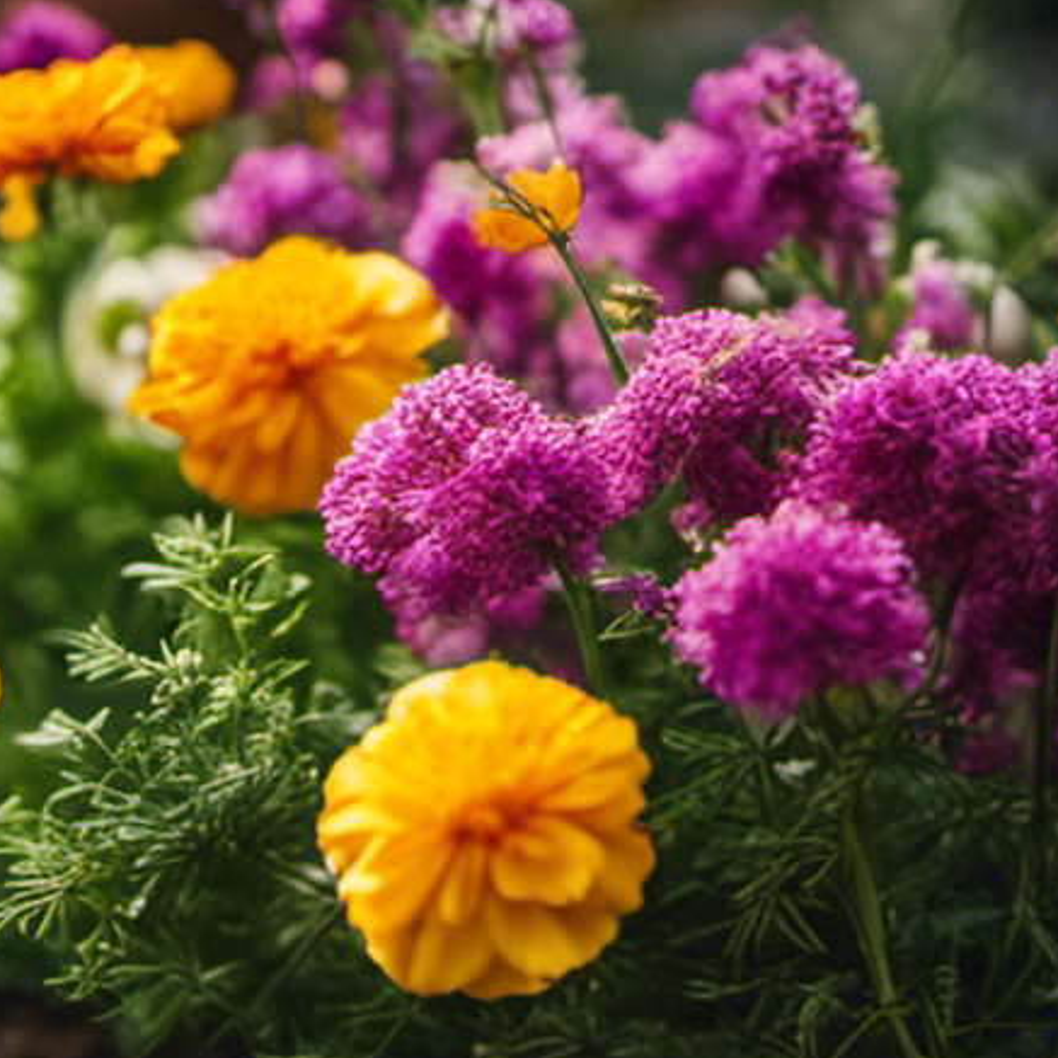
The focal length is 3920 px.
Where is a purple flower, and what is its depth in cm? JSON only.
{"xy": [466, 499], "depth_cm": 68.0}
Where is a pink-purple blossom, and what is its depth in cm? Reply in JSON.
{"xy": [802, 613], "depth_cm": 63.0}
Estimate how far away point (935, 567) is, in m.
0.66
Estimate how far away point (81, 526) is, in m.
0.91
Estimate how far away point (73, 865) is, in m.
0.75
